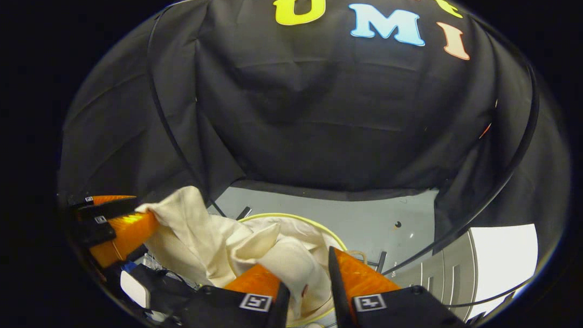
> distance from the spot at <262, 191> to the spot at <206, 98>, in m? Just the number.
0.742
> Please give distance of the spot at <455, 211> from the spot at <206, 101>. Report lengths in m. Just the number.
1.569
> Between the spot at <206, 101> and the spot at <393, 60>, which is nearer the lens?
spot at <393, 60>
> Less than 1m from the camera: is that where the spot at <206, 98> is? Answer yes or no.
Yes
